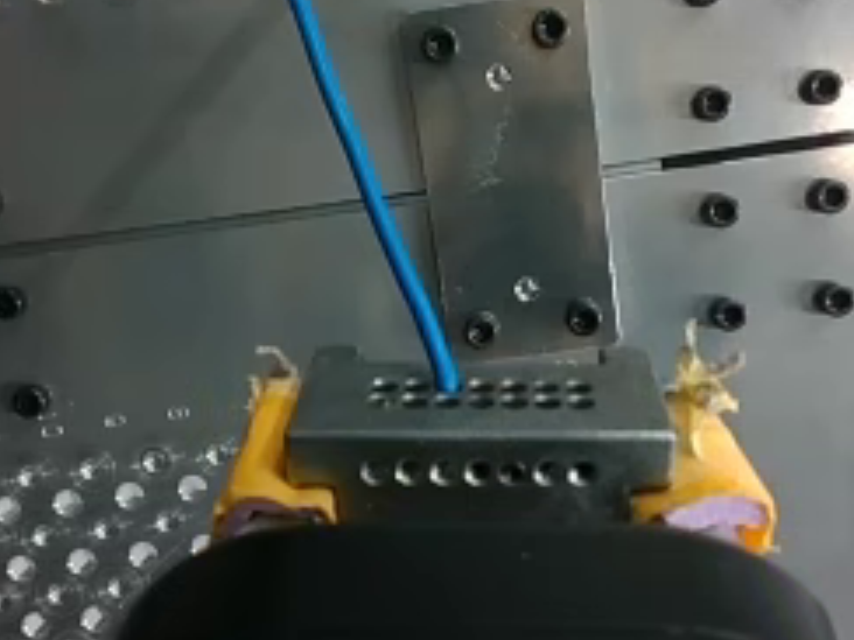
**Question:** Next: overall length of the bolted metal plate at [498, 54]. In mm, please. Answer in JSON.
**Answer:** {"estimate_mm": 98}

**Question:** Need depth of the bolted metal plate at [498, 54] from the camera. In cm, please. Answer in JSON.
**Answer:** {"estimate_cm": 29.2}

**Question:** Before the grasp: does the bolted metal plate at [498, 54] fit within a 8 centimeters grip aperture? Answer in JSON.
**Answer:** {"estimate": true}

